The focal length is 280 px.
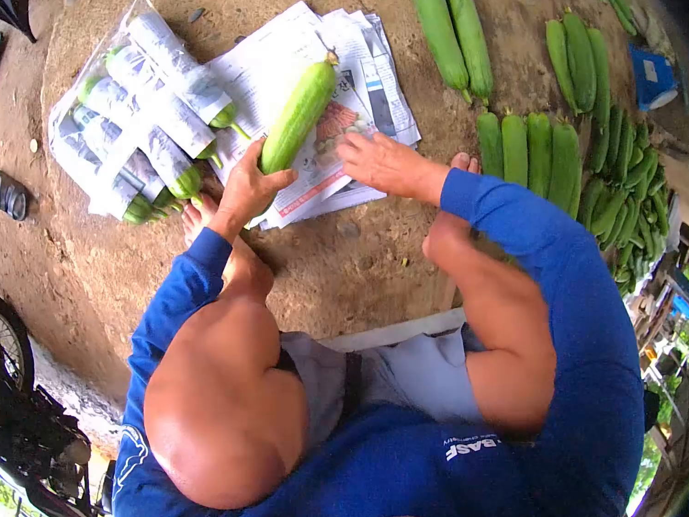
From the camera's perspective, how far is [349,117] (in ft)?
1.46

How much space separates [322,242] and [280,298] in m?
0.18

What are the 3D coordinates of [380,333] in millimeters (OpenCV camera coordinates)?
(72, 148, 545)

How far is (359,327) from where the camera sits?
738mm

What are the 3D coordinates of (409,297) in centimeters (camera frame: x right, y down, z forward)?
(16.9, 9.9, 71.5)

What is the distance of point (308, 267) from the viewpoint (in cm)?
61.1

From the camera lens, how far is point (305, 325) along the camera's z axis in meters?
0.71

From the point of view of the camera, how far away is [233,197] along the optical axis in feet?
1.22

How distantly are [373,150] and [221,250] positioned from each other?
0.868 feet

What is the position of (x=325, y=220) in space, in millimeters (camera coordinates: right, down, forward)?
(-37, -76, 555)

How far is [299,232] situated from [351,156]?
0.20 meters

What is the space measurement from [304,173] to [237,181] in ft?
0.46

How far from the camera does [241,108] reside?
15.77 inches

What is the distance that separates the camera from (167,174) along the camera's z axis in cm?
38.3

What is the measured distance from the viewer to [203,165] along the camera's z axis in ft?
1.49

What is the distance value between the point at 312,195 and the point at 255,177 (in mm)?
142

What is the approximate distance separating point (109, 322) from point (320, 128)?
29.25 inches

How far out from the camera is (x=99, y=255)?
0.48 meters
